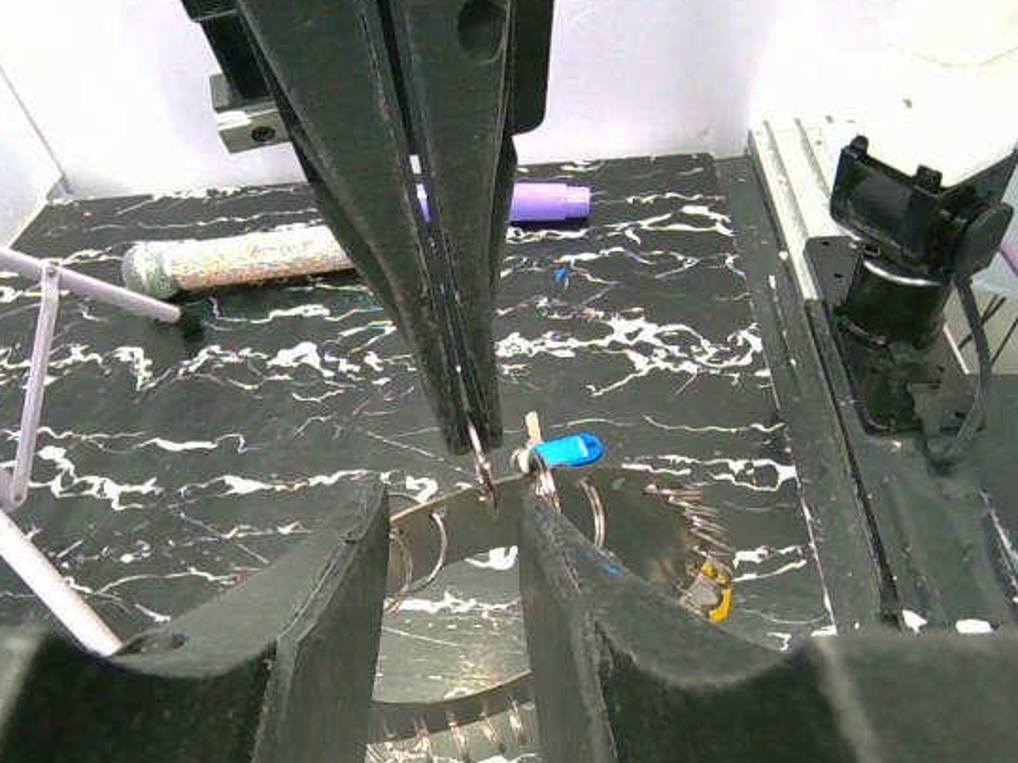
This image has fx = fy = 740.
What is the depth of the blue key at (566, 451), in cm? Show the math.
True size ~ 4.0 cm
Opposite edges: (543, 458), (602, 443)
Size in pixels = sqrt((602 - 543)**2 + (458 - 443)**2) = 61 px
Distance from the camera = focal length * true size / size in pixels = 740 * 4.0 / 61 = 48.5 cm
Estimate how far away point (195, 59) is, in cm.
71.0
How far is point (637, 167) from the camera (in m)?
0.698
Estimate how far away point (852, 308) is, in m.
0.506
